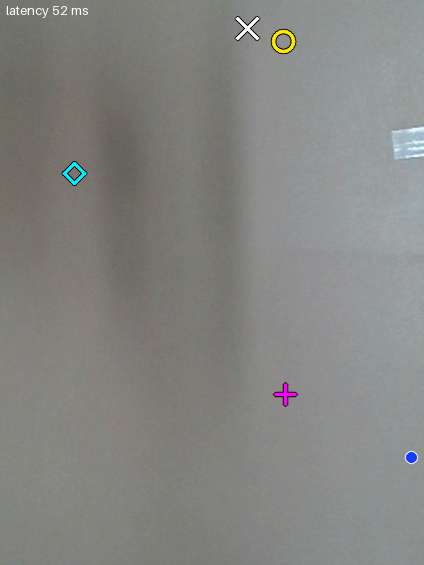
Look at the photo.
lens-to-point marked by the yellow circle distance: 47.8 cm.
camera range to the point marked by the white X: 48.4 cm.
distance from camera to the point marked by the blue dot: 50.1 cm.
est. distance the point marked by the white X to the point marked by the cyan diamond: 20.9 cm.
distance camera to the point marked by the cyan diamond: 53.6 cm.
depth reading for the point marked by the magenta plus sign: 51.9 cm.
